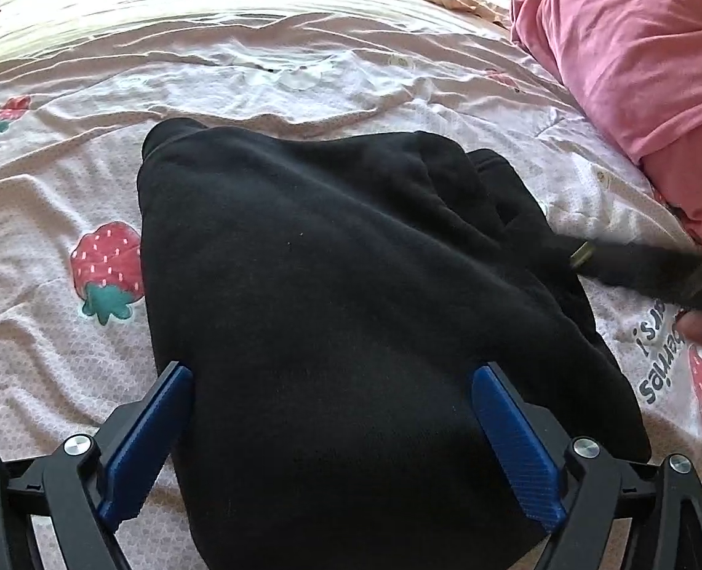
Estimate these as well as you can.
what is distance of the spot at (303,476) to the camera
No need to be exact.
0.09 m
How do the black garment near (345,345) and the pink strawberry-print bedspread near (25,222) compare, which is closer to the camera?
the black garment
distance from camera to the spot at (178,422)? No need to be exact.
0.09 m
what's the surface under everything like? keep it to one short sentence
it's a wrinkled, pale pinkish sheet with a strawberry print.
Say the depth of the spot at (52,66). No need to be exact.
0.28 m
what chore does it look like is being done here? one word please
folding
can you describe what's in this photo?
a black piece of clothing is laid out on a pale sheet printed with strawberries, and there's some bunched pink fabric in the top right corner. two dark gripper jaws with blue pads reach in from the bottom. another dark, blurry arm-like thing comes in from the right, with a bit of a finger showing at the edge.
